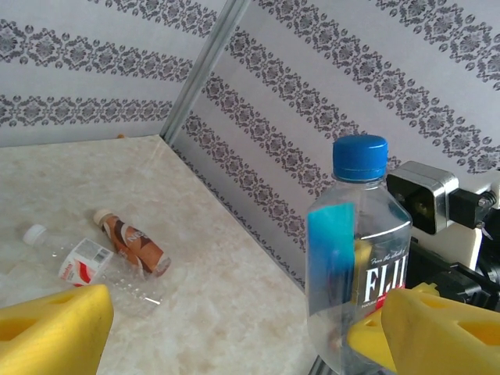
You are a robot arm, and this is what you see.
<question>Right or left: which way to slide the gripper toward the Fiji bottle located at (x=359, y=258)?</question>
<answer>right</answer>
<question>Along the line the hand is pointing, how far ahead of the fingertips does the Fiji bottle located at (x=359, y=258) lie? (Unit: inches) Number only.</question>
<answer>3.1</answer>
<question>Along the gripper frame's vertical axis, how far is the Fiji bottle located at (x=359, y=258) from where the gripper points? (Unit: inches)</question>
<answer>down: 1.8</answer>
